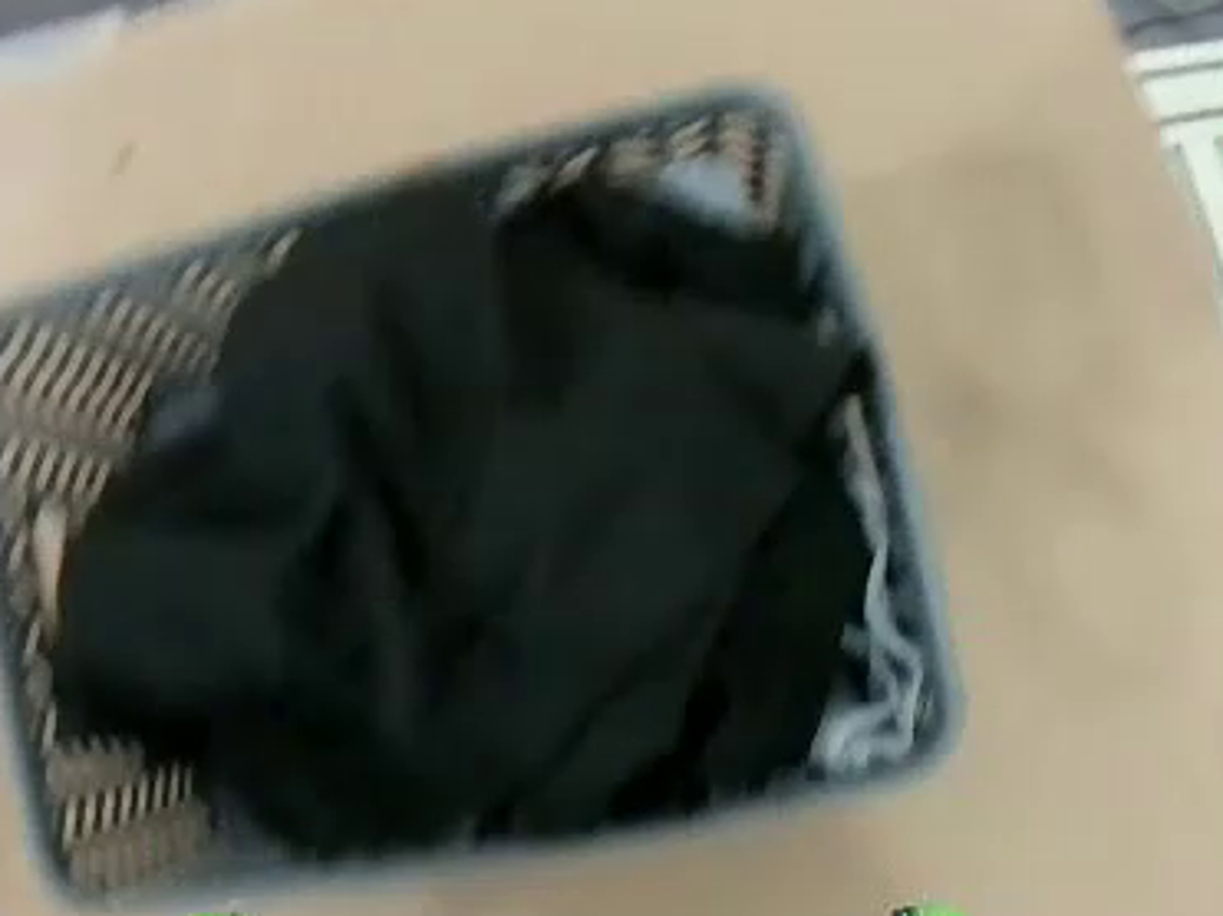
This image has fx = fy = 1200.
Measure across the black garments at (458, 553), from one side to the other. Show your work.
Actual size ≈ 19.7 cm
Edges: (439, 179), (473, 833)
Size in the image = sqrt((473 - 439)^2 + (833 - 179)^2) = 655 px
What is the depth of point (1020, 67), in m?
0.457
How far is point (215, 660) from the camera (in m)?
0.350
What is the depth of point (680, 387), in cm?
30.2
